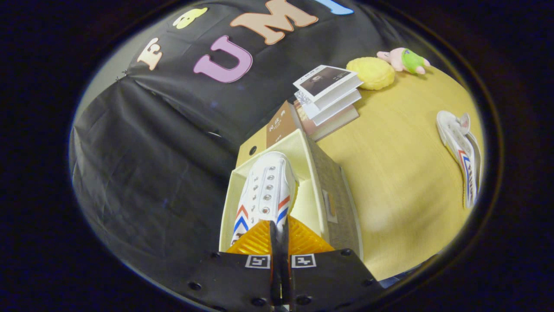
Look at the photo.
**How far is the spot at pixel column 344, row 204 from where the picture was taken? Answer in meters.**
0.205 m.

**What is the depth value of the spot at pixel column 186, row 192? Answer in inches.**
23.6 in.

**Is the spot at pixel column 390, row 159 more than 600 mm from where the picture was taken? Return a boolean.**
False

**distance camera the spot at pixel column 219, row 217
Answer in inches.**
25.9 in.

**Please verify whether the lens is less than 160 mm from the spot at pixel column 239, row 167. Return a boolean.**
False

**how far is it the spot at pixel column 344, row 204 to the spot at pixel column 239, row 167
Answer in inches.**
8.9 in.

